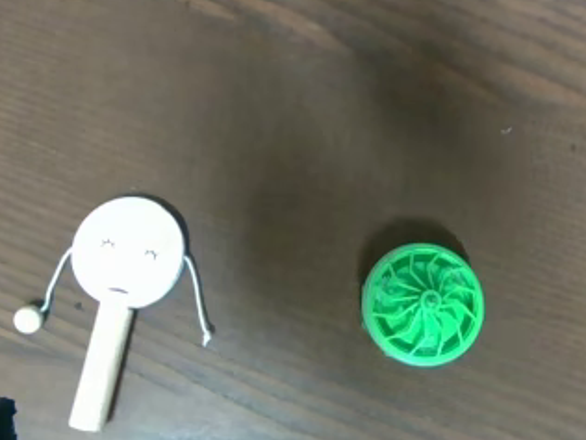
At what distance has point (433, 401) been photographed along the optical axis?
0.886ft

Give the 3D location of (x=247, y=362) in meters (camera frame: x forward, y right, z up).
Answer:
(0.272, -0.020, -0.064)

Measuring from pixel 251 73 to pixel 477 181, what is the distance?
123mm

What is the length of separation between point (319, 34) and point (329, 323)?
145mm

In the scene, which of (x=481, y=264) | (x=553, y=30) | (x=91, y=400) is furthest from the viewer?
(x=553, y=30)

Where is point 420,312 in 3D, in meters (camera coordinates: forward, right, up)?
(0.250, 0.053, -0.039)

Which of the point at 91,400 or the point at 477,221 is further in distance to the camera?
the point at 477,221

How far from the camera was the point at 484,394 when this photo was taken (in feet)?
0.890

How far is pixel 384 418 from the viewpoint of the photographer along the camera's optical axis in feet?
0.880

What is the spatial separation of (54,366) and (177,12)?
18.2 cm

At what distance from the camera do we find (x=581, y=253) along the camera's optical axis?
0.285 m

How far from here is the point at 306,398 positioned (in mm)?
269

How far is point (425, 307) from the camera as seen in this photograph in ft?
0.822

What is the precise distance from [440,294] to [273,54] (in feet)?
0.473

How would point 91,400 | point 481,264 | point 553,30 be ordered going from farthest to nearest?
point 553,30
point 481,264
point 91,400

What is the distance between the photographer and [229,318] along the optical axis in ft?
0.905

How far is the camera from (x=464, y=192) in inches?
11.43

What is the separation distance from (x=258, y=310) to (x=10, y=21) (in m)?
0.193

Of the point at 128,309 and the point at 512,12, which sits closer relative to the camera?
the point at 128,309

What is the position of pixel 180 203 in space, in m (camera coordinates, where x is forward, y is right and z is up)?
(0.287, -0.053, 0.008)

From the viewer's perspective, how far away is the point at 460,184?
0.955ft

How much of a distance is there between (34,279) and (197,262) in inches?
2.97

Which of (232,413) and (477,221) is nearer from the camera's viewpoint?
(232,413)
